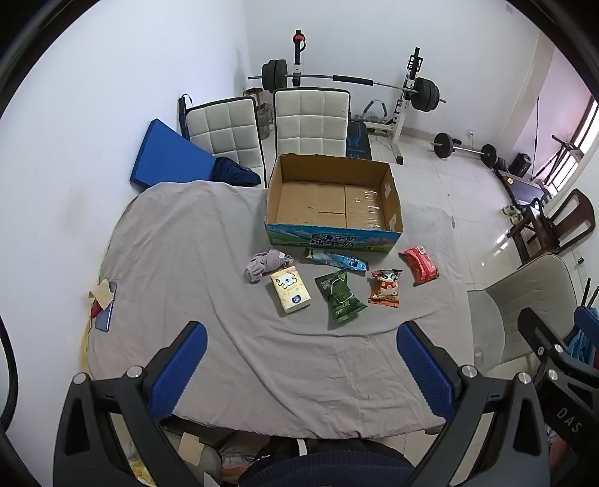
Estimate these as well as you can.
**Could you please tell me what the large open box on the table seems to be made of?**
It seems to be made of cardboard.

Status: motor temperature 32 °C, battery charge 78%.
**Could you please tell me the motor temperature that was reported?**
32 °C

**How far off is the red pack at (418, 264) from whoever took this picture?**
55.0 cm

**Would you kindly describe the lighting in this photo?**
Bright and fairly even

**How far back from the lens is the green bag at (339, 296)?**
50.3 cm

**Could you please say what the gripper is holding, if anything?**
Nothing; the jaws are empty

